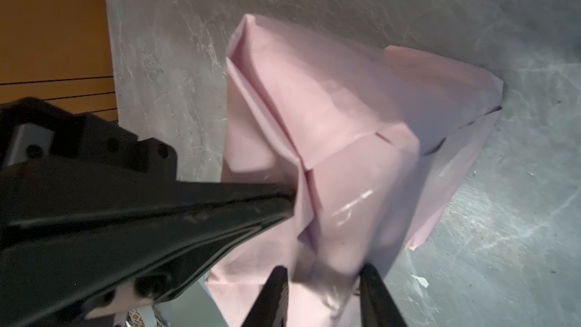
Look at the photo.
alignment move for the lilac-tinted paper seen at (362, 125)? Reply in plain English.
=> Translate 0.011 m to the right and 0.056 m up.
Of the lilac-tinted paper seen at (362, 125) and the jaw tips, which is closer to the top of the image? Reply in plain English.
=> The lilac-tinted paper seen at (362, 125) is closer to the top edge than the jaw tips.
